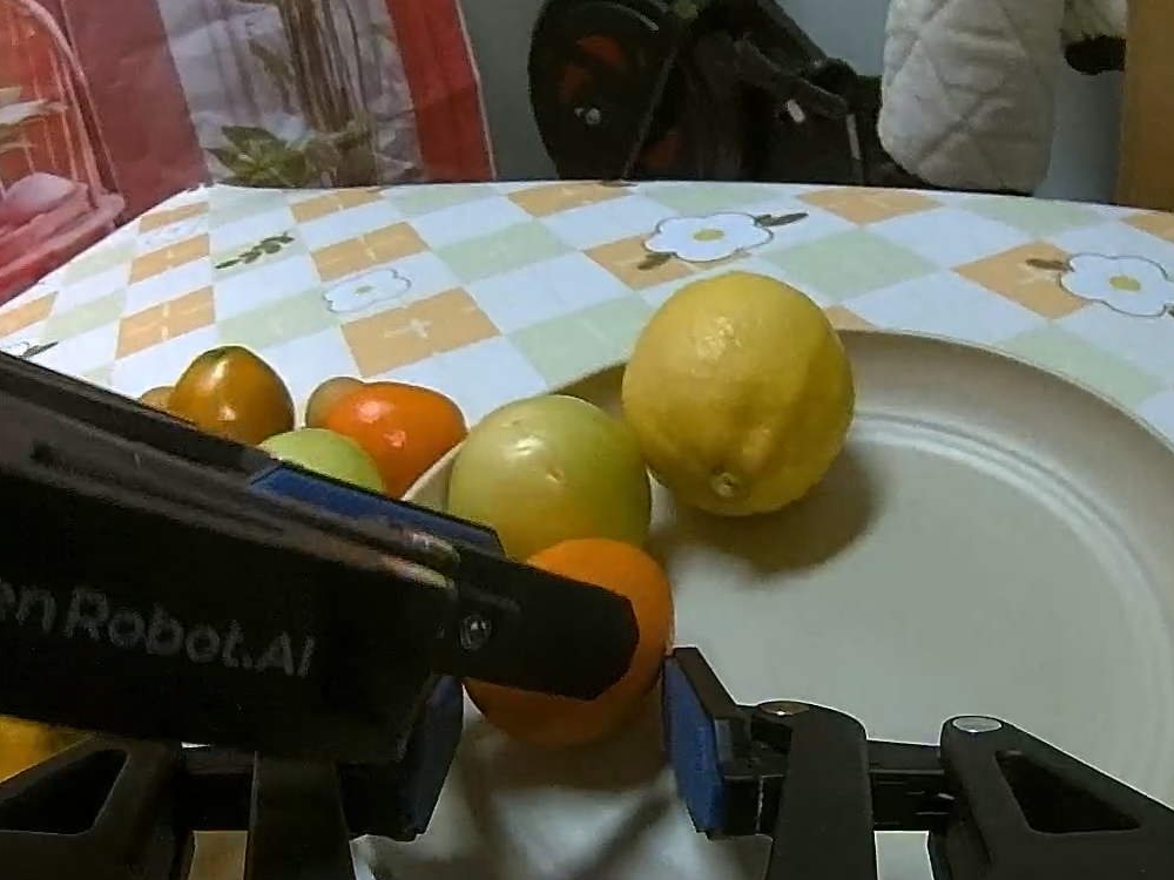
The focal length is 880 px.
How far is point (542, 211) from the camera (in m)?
0.428
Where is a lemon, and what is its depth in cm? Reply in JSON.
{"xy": [735, 381], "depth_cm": 18.5}
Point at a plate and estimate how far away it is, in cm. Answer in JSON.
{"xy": [1003, 546], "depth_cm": 18.4}
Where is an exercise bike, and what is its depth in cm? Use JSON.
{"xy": [670, 63], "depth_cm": 110.0}
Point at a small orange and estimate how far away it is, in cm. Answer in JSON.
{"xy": [410, 430], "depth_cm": 23.4}
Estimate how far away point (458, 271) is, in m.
0.383
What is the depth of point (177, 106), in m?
0.886
